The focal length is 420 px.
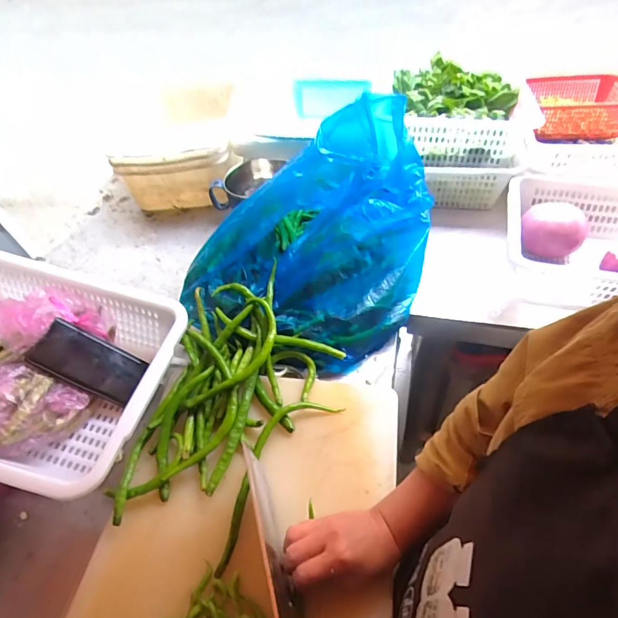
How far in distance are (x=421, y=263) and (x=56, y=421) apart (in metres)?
0.586

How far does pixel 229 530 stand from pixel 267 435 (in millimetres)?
118

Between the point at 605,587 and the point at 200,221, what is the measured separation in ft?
3.170

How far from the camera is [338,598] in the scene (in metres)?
0.427

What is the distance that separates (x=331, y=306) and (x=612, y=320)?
45.4cm

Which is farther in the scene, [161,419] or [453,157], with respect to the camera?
[453,157]

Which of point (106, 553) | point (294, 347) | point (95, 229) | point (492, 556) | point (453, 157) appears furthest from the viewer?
point (95, 229)

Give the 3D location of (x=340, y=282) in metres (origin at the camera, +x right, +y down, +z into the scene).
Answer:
(0.053, -0.043, 0.693)

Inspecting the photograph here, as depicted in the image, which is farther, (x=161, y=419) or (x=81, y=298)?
(x=81, y=298)

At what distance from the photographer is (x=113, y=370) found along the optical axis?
24.87 inches

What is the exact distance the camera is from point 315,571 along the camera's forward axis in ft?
1.323

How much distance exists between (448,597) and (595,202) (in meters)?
0.753

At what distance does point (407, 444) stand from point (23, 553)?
3.120 feet

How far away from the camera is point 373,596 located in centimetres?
42.3

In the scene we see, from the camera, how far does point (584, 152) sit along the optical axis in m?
0.757

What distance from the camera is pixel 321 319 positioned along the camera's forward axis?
65.2 centimetres

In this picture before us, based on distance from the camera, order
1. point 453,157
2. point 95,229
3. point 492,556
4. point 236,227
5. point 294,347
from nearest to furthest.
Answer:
point 492,556
point 294,347
point 236,227
point 453,157
point 95,229

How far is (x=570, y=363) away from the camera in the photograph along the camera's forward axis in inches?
9.57

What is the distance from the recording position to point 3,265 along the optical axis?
649 mm

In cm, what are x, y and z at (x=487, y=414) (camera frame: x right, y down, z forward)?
(16.9, 9.9, 39.4)

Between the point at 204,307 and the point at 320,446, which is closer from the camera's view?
the point at 320,446

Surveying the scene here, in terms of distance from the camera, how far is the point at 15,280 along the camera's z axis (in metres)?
0.663

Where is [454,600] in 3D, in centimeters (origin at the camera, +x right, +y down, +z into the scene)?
(8.9, 18.0, 25.6)
